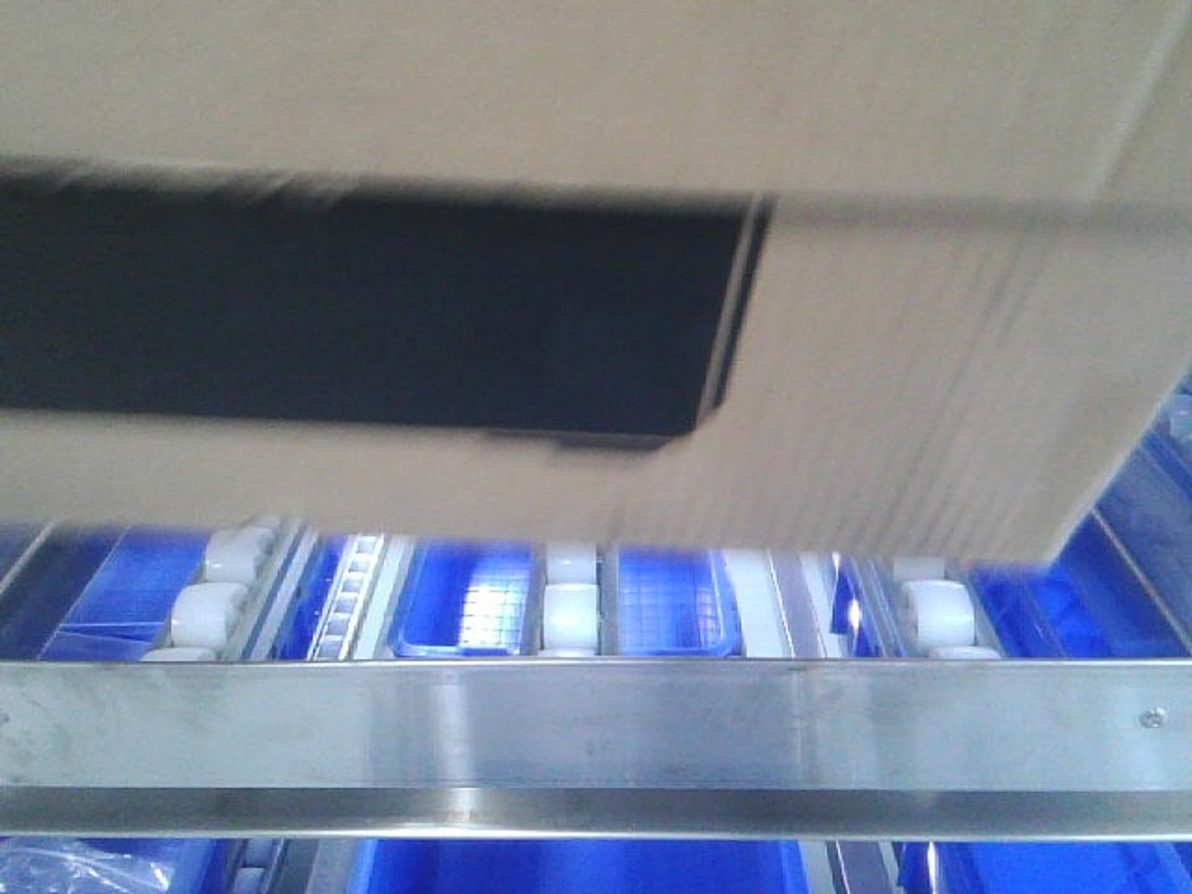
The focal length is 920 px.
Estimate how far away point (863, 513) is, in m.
0.253
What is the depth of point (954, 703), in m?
0.320
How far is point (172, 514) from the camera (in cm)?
25.0
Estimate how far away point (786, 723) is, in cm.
32.7
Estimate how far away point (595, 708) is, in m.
0.324
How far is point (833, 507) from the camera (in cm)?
25.0
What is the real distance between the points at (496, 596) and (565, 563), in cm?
75.5
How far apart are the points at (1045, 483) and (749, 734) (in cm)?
14.1
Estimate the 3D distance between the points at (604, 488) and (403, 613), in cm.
68.4
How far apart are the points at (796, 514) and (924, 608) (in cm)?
14.8
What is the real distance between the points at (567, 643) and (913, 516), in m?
0.161
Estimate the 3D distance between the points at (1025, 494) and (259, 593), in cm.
30.1
